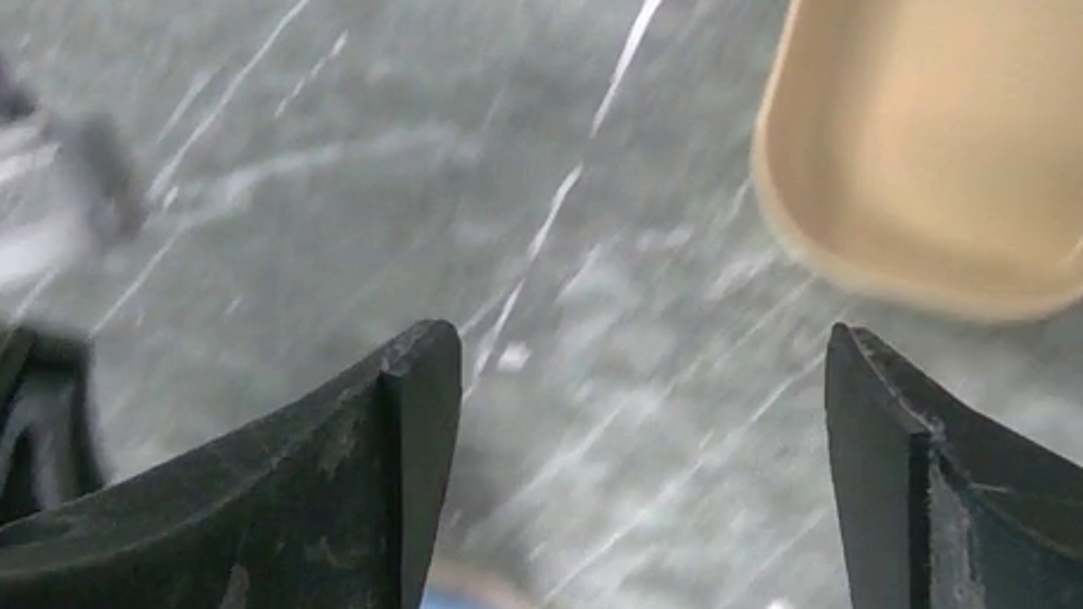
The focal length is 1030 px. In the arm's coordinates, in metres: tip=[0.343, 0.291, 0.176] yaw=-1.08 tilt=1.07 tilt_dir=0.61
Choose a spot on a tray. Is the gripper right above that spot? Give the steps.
Tray: pixel (984, 41)
Spot straight below the gripper: (782, 384)
Error right in the picture ~ 0.063 m
Error up in the picture ~ 0.101 m
Picture right, in the arm's axes = (cos(yaw), sin(yaw)) = (cos(-1.08), sin(-1.08)) = (0.471, -0.882)
Picture up, in the arm's axes = (-sin(yaw), cos(yaw)) = (0.882, 0.471)
Move = error right * picture right + error up * picture up = 0.063 * (0.471, -0.882) + 0.101 * (0.882, 0.471) = (0.119, -0.008) m
Target = tip + move = (0.343, 0.291) + (0.119, -0.008) = (0.462, 0.283) m
Distance to move = sqrt(0.119**2 + (-0.008)**2) = 0.119 m
Lined up (within 0.02 m)? 0.119 >= 0.02, so no
